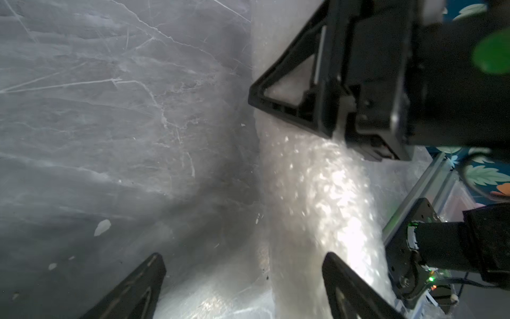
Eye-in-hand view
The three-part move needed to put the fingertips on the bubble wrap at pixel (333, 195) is 54 millimeters right, 19 millimeters up and 28 millimeters forward.
